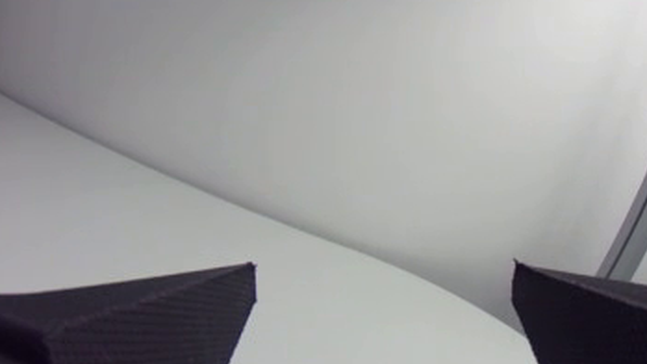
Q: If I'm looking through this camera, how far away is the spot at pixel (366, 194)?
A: 84.5 cm.
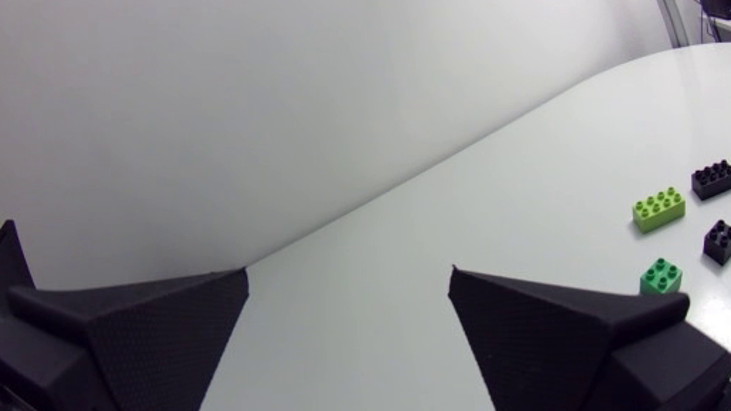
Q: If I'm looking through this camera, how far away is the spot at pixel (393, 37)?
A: 68.8 cm.
